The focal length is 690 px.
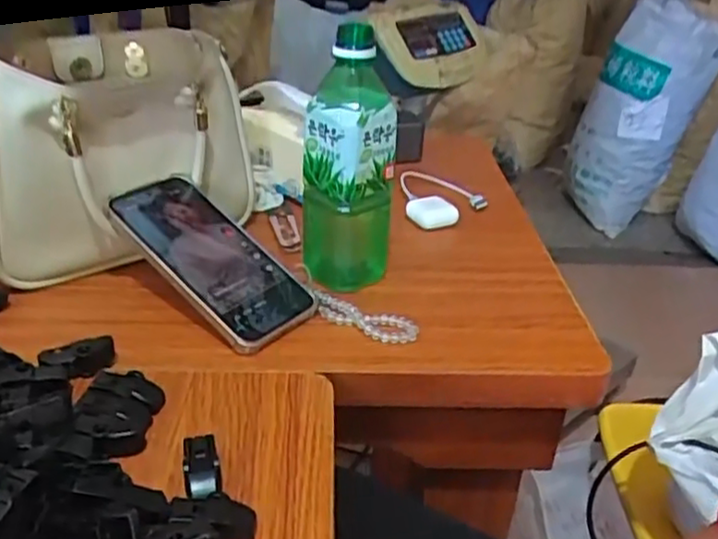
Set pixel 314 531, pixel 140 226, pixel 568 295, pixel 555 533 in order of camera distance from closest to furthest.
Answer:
1. pixel 314 531
2. pixel 140 226
3. pixel 568 295
4. pixel 555 533

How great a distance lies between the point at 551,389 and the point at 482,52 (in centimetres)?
89.3

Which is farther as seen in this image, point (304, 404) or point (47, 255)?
point (47, 255)

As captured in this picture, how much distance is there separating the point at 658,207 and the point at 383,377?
5.838 feet

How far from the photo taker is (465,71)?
118.4cm

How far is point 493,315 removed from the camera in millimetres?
542

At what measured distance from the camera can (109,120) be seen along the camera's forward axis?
0.508 m

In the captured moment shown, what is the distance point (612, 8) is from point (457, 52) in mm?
1469

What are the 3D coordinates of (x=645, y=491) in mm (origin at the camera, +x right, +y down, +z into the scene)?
(325, 251, 779)

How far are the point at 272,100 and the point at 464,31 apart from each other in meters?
0.613

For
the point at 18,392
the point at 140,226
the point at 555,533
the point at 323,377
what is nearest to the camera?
the point at 18,392

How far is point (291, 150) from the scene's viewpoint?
0.677 metres

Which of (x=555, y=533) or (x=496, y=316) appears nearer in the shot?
(x=496, y=316)

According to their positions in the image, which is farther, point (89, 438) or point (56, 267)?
point (56, 267)

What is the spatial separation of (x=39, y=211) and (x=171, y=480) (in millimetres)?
245

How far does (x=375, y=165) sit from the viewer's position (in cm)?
50.6

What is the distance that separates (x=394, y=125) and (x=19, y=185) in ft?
0.909

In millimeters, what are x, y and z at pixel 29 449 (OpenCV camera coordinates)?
(-170, 93, 355)

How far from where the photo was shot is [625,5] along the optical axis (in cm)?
249.4

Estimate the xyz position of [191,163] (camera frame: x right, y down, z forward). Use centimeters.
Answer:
(-13.8, -8.7, 56.7)

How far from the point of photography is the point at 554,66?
1997 millimetres

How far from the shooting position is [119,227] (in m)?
0.518

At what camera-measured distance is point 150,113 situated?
528 millimetres
